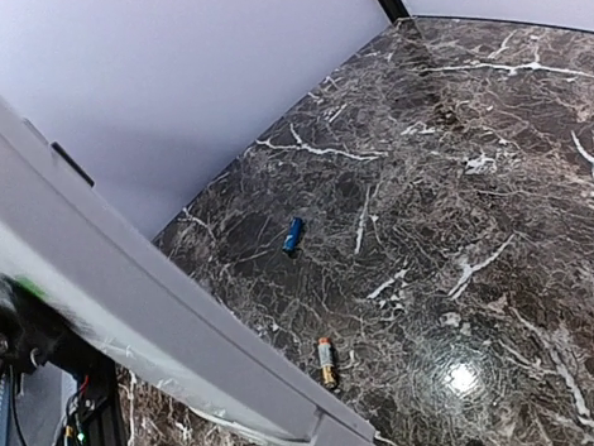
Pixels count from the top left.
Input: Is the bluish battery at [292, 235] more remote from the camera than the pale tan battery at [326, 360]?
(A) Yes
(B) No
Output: (A) Yes
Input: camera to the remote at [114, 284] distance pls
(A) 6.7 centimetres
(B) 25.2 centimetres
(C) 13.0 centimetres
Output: (A) 6.7 centimetres
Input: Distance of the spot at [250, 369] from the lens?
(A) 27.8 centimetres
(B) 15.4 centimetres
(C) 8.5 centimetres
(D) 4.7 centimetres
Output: (C) 8.5 centimetres
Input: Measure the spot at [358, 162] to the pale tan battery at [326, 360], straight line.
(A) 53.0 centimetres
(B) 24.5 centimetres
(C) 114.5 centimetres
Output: (B) 24.5 centimetres
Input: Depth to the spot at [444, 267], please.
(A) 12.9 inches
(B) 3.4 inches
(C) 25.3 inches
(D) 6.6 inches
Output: (A) 12.9 inches
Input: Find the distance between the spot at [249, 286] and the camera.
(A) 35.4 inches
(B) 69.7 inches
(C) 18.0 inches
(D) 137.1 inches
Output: (C) 18.0 inches
